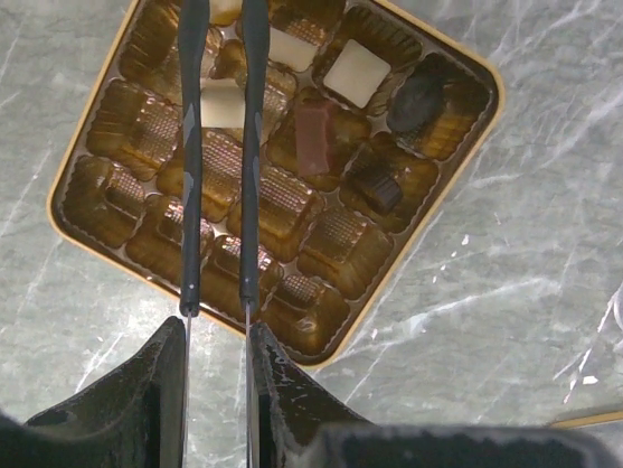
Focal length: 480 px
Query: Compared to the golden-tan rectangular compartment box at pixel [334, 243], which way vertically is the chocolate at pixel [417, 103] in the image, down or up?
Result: up
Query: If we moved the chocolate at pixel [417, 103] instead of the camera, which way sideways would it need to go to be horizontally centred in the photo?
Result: left
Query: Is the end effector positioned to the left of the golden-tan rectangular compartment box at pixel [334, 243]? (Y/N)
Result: Y
